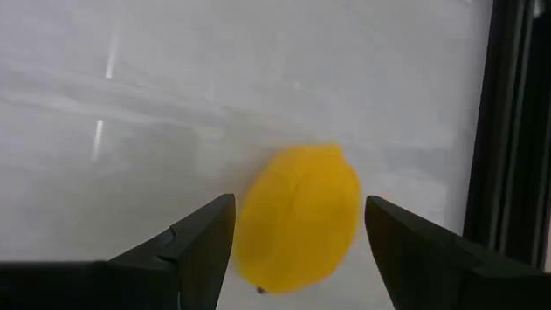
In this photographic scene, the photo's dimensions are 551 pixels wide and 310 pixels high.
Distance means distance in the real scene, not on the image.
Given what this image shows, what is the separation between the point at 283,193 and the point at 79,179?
88 mm

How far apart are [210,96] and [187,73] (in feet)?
0.050

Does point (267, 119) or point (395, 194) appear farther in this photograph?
point (395, 194)

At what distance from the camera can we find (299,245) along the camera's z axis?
0.118 meters

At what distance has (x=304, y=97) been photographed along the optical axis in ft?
0.531

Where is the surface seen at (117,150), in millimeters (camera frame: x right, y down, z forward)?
(-71, -2, 127)

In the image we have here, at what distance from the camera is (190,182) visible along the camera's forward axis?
139mm

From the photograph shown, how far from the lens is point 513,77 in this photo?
217mm

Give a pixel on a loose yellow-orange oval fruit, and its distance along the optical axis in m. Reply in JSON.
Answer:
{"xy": [300, 219], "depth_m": 0.117}

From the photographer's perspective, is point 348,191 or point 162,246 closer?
point 162,246

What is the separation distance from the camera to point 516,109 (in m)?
0.216

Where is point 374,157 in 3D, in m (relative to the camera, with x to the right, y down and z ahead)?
(0.063, 0.002, 0.181)

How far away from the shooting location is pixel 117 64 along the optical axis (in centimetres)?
12.7

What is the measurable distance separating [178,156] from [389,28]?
6.11 inches

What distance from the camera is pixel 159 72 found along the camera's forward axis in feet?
0.437

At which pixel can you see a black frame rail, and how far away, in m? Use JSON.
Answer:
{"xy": [512, 128], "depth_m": 0.217}

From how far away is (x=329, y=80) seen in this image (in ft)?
0.551

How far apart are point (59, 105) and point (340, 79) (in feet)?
0.469

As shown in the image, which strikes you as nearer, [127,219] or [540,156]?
[127,219]
